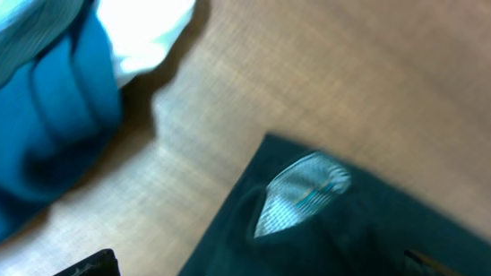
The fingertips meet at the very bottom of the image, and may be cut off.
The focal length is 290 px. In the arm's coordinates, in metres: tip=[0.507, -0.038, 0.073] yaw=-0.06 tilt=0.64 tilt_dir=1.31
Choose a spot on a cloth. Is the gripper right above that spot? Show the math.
Cloth: at (329, 268)
Going straight down, the gripper lands at: (239, 241)
Error right in the image: about 0.056 m
Error up in the image: about -0.018 m
Image right, in the arm's axes = (cos(yaw), sin(yaw)) = (cos(-0.06), sin(-0.06)) = (0.998, -0.060)
Image up, in the arm's axes = (-sin(yaw), cos(yaw)) = (0.060, 0.998)
Move = error right * image right + error up * image up = 0.056 * (0.998, -0.060) + (-0.018) * (0.060, 0.998) = (0.055, -0.021) m
New position = tip + move = (0.507, -0.038) + (0.055, -0.021) = (0.562, -0.059) m
Distance to move = sqrt(0.055^2 + (-0.021)^2) = 0.059 m
Lined up (within 0.02 m)? 0.059 >= 0.02, so no
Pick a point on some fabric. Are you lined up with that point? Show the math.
Fabric: at (19, 25)
Going straight down, the gripper lands at: (239, 241)
Error right in the image: about -0.108 m
Error up in the image: about 0.102 m
Image right, in the arm's axes = (cos(yaw), sin(yaw)) = (cos(-0.06), sin(-0.06)) = (0.998, -0.060)
Image up, in the arm's axes = (-sin(yaw), cos(yaw)) = (0.060, 0.998)
Move = error right * image right + error up * image up = -0.108 * (0.998, -0.060) + 0.102 * (0.060, 0.998) = (-0.102, 0.108) m
New position = tip + move = (0.507, -0.038) + (-0.102, 0.108) = (0.405, 0.070) m
Distance to move = sqrt((-0.102)^2 + 0.108^2) = 0.149 m
Lined up (within 0.02 m)? 0.149 >= 0.02, so no
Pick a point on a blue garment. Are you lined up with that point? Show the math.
Blue garment: at (47, 120)
Going straight down, the gripper lands at: (239, 241)
Error right in the image: about -0.092 m
Error up in the image: about 0.057 m
Image right, in the arm's axes = (cos(yaw), sin(yaw)) = (cos(-0.06), sin(-0.06)) = (0.998, -0.060)
Image up, in the arm's axes = (-sin(yaw), cos(yaw)) = (0.060, 0.998)
Move = error right * image right + error up * image up = -0.092 * (0.998, -0.060) + 0.057 * (0.060, 0.998) = (-0.088, 0.062) m
New position = tip + move = (0.507, -0.038) + (-0.088, 0.062) = (0.419, 0.024) m
Distance to move = sqrt((-0.088)^2 + 0.062^2) = 0.108 m
Lined up (within 0.02 m)? 0.108 >= 0.02, so no
